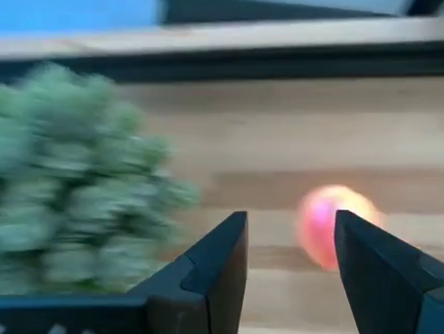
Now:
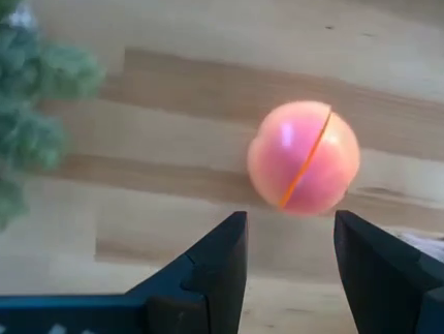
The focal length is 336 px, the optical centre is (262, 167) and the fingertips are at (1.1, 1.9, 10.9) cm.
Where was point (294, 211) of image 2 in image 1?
[333, 266]
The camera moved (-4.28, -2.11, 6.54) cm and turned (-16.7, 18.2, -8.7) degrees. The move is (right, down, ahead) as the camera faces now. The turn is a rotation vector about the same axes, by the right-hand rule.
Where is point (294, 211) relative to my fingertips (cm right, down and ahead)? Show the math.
Same point in image 1: (333, 266)
Lens distortion: small
Corrected for the turn = (333, 266) rotated by (16.7, -18.2, 8.7) degrees = (216, 165)
Shift in x = 216 − 294 = -78 px
Pixels from centre = 216 − 262 = -46 px
Depth = (focal length × move right − pixels from centre × move ahead) ÷ shift = (336 × (-4.28) − (-46) × 6.54) ÷ (-78) = (-1438.08 − (-300.84)) ÷ (-78) = -1137.24 ÷ (-78) = 14.6 cm
Right of the camera = (x − centre x) × depth ÷ focal length = (294 − 262) × 14.6 ÷ 336 = 1.4 cm
Down from the camera = (y − centre y) × depth ÷ focal length = (211 − 167) × 14.6 ÷ 336 = 1.9 cm
Offset = (right, down, depth) − fingertips = (1.4, 1.9, 14.6) − (1.1, 1.9, 10.9) = (0.3, 0.0, 3.7) cm
Between the fingers? no
